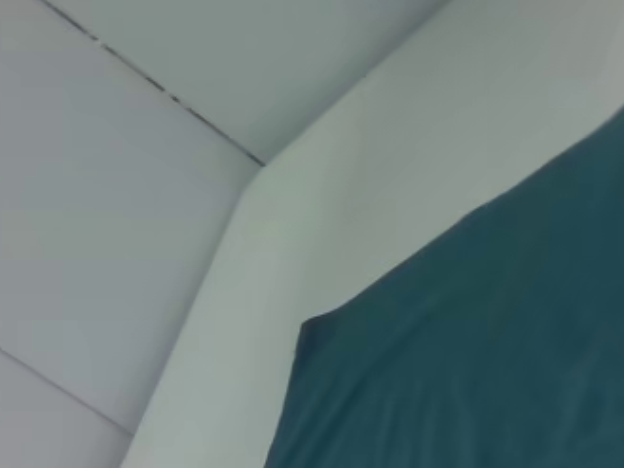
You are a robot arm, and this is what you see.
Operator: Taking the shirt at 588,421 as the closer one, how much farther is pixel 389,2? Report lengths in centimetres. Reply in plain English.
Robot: Compared with the shirt at 588,421, pixel 389,2 is farther from the lens by 61.9 centimeters.
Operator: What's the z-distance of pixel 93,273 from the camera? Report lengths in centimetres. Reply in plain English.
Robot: The scene depth at pixel 93,273 is 113.9 centimeters.
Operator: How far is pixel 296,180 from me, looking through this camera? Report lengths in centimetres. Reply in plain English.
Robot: The depth of pixel 296,180 is 115.4 centimeters.
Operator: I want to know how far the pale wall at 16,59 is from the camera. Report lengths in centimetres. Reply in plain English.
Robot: Seen from the camera, the pale wall at 16,59 lies at a depth of 119.4 centimeters.
